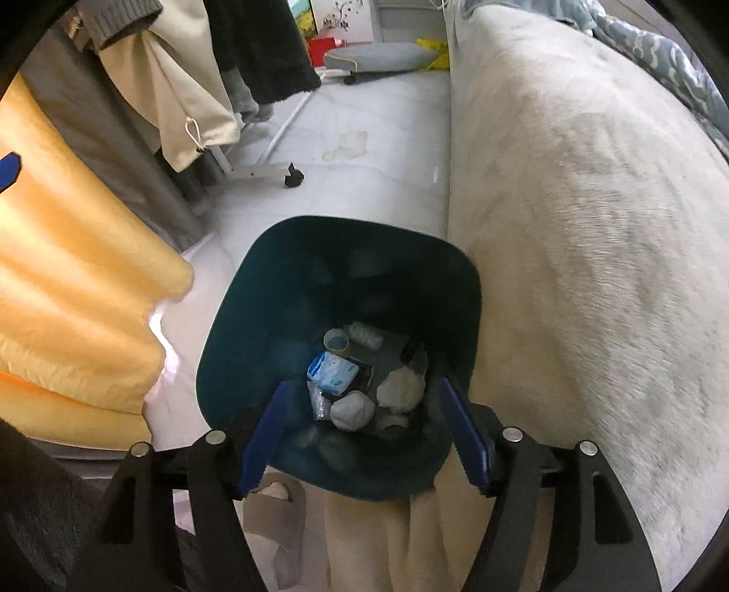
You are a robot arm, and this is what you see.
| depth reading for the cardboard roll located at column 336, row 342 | 48.0 cm. |
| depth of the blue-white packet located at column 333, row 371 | 43.9 cm. |
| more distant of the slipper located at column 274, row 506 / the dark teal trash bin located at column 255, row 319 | The slipper. |
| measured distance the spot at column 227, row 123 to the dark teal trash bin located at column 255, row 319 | 32.2 cm. |
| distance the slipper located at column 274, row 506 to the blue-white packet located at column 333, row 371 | 26.5 cm. |
